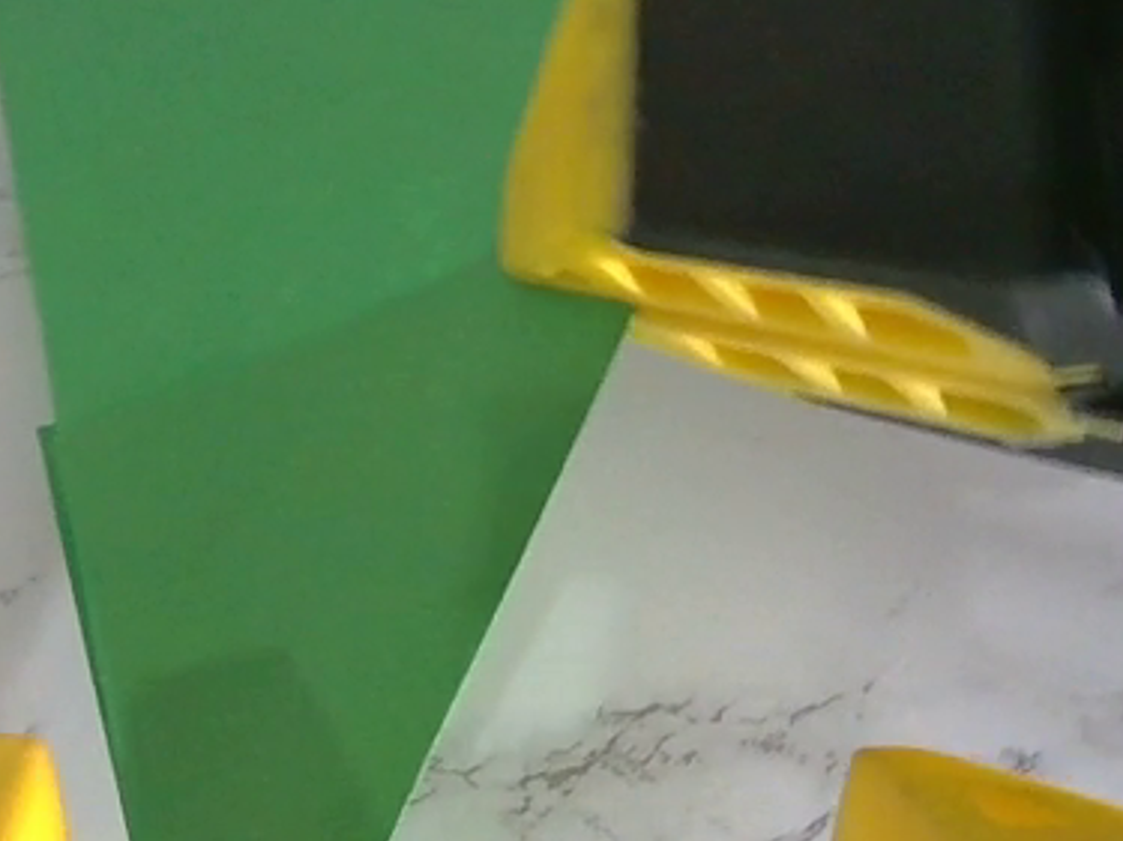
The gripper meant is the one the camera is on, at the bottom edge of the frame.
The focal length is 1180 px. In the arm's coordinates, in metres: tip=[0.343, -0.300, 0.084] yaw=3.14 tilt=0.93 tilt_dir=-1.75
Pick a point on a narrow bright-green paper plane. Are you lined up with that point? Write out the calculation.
Narrow bright-green paper plane: at (288, 330)
Going straight down, the gripper lands at: (385, 831)
Offset right in the image: about -0.013 m
Offset up in the image: about 0.058 m
Image right, in the arm's axes = (cos(yaw), sin(yaw)) = (cos(3.14), sin(3.14)) = (-1.000, 0.002)
Image up, in the arm's axes = (-sin(yaw), cos(yaw)) = (-0.002, -1.000)
Move = offset right * image right + offset up * image up = -0.013 * (-1.000, 0.002) + 0.058 * (-0.002, -1.000) = (0.013, -0.058) m
Target = tip + move = (0.343, -0.300) + (0.013, -0.058) = (0.356, -0.358) m
Distance to move = sqrt(0.013^2 + (-0.058)^2) = 0.059 m
Lined up (within 0.02 m)? 0.059 >= 0.02, so no
